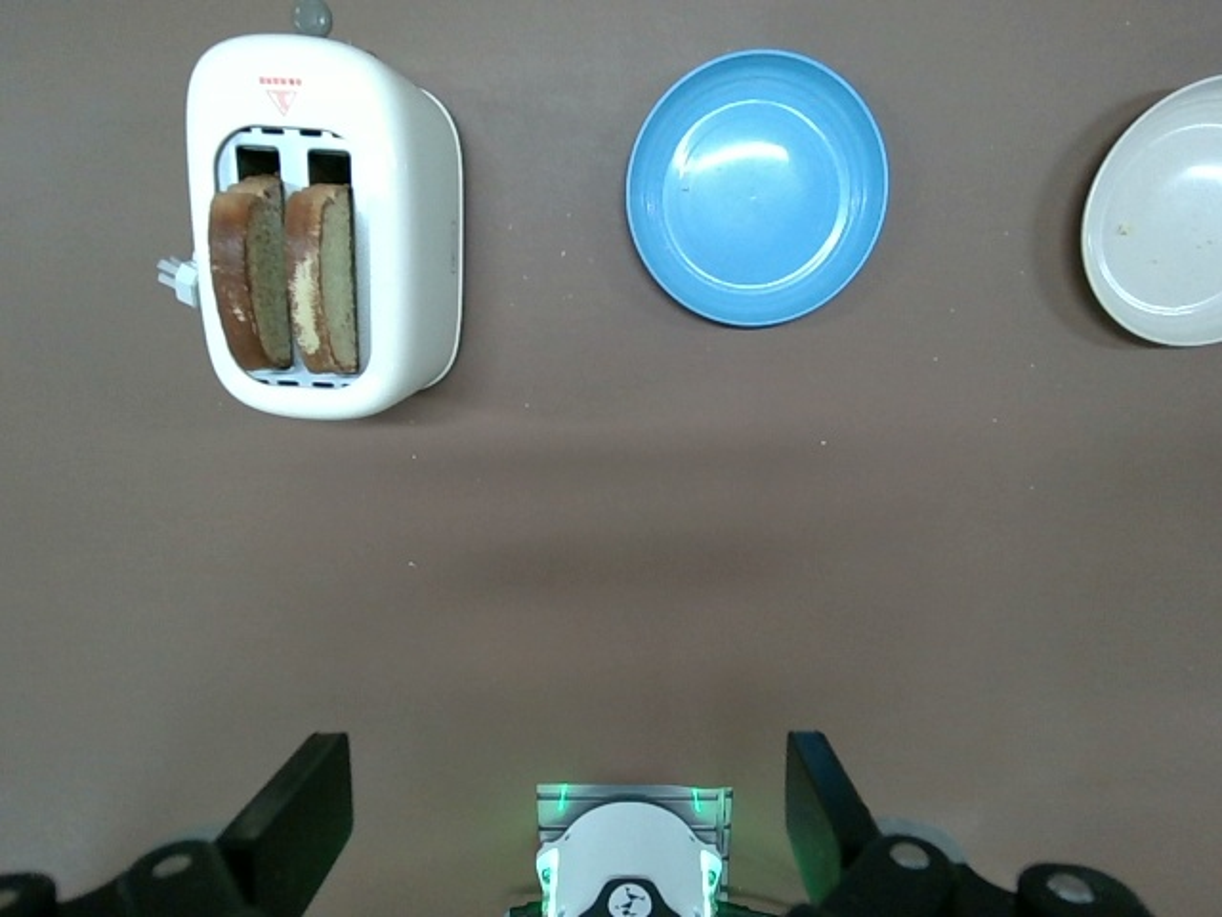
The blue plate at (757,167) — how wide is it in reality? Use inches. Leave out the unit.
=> 7.8
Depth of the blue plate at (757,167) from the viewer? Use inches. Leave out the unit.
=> 22.5
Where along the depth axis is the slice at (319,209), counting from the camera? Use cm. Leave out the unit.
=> 39.2
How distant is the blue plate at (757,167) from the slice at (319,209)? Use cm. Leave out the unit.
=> 33.4
